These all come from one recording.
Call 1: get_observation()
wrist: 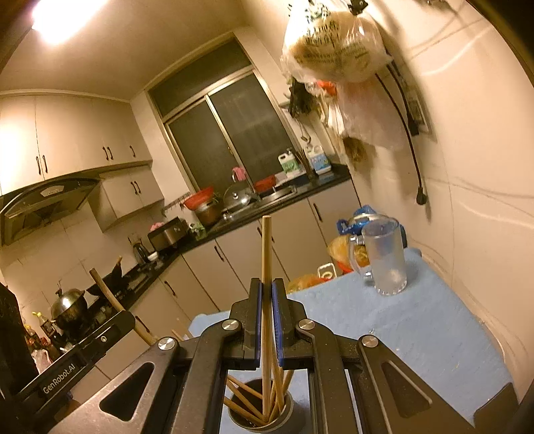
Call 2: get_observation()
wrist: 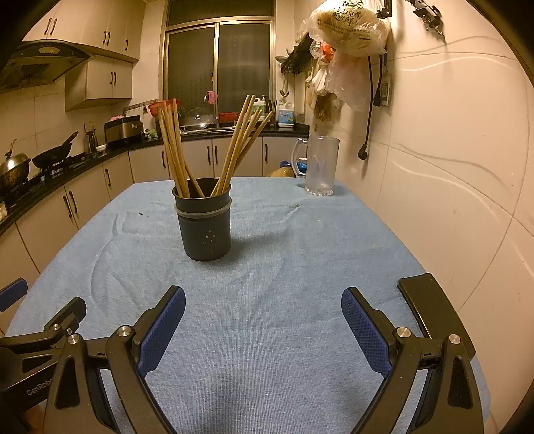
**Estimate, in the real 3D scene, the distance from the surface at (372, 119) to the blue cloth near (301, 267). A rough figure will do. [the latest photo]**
2 feet

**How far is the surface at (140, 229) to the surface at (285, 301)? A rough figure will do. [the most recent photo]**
1 foot

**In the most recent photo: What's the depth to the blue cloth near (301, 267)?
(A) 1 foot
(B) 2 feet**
A

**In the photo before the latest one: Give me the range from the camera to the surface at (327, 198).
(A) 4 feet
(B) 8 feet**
A

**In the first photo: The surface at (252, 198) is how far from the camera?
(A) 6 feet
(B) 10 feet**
A

